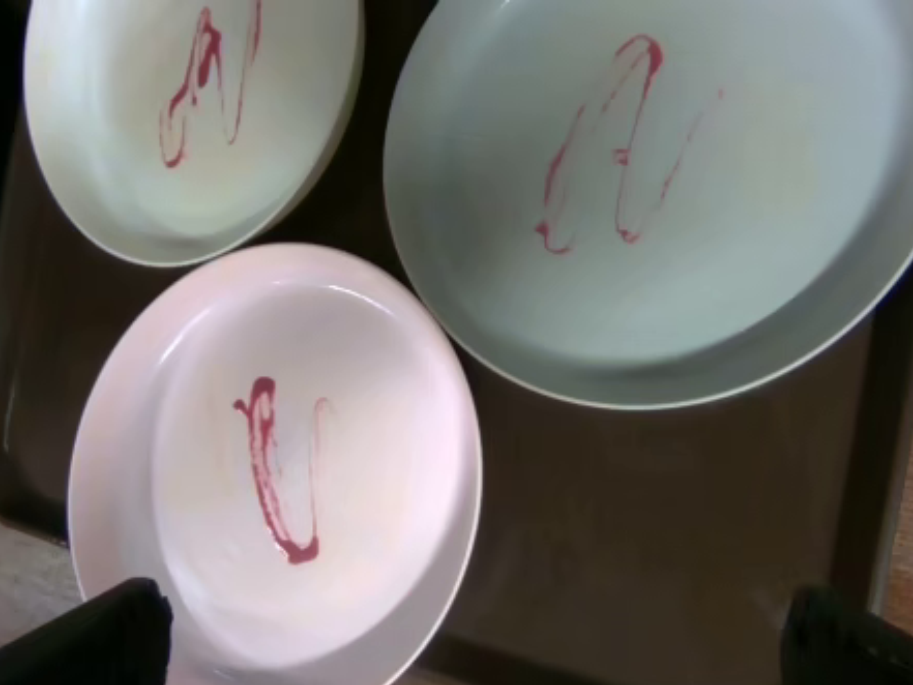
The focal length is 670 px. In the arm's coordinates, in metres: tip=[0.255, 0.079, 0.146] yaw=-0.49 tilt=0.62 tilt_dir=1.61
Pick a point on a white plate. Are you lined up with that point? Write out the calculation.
White plate: at (276, 477)
Where the gripper would land, going straight down: (619, 508)
Error right in the image ~ -0.137 m
Error up in the image ~ 0.008 m
Image right, in the arm's axes = (cos(yaw), sin(yaw)) = (cos(-0.49), sin(-0.49)) = (0.882, -0.471)
Image up, in the arm's axes = (-sin(yaw), cos(yaw)) = (0.471, 0.882)
Move = error right * image right + error up * image up = -0.137 * (0.882, -0.471) + 0.008 * (0.471, 0.882) = (-0.117, 0.072) m
New position = tip + move = (0.255, 0.079) + (-0.117, 0.072) = (0.138, 0.151) m
Length of the move = sqrt((-0.117)**2 + 0.072**2) = 0.137 m
Lined up (within 0.02 m)? 0.137 >= 0.02, so no
